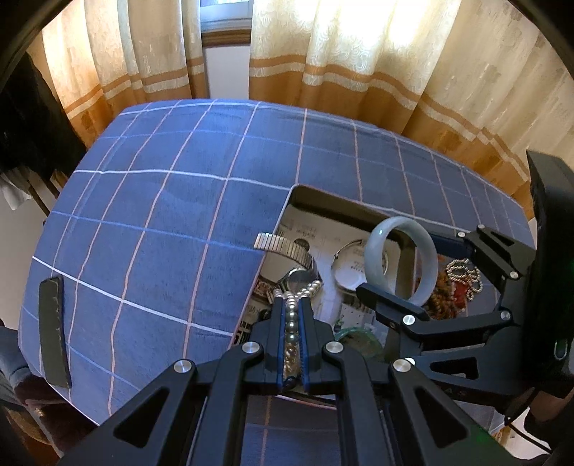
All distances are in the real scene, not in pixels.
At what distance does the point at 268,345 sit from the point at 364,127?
1.342ft

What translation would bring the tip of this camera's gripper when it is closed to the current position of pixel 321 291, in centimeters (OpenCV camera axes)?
(3.5, 1.3, 9.9)

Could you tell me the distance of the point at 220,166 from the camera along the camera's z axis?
28.2 centimetres

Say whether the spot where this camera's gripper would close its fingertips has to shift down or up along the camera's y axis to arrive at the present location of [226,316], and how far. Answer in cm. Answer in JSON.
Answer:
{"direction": "down", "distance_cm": 3.5}

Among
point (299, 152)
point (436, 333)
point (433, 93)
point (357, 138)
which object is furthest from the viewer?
point (433, 93)

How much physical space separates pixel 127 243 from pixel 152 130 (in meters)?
0.232

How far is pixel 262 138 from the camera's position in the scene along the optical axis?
1.026 feet

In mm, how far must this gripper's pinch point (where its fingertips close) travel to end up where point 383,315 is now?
58

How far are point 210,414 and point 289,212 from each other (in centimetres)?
23.5

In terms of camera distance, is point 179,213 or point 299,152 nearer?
point 179,213

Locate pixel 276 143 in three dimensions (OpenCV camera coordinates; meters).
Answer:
(-0.020, -0.157, 0.311)

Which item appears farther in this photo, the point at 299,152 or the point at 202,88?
the point at 202,88

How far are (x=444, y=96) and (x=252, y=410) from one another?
911 mm

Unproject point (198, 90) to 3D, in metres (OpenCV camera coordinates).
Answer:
(-0.325, -0.559, 0.594)

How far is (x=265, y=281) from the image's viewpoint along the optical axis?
221 millimetres

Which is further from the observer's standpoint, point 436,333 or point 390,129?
point 390,129

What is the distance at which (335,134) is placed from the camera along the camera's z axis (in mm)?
335

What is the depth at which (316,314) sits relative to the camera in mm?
219

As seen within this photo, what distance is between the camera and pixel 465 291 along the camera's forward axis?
0.245 m

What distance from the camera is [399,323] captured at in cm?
11.0

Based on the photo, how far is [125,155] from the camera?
0.278 meters

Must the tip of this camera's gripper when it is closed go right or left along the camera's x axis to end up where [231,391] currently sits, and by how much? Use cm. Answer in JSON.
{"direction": "left", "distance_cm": 1.7}

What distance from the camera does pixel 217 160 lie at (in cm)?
28.6

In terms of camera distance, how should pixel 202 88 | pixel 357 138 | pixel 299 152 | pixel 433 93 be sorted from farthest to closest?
pixel 202 88, pixel 433 93, pixel 357 138, pixel 299 152

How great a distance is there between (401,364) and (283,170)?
276 millimetres

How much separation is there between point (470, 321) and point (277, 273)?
0.182 m

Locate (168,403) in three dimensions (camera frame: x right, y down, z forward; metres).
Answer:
(-0.034, 0.044, 0.043)
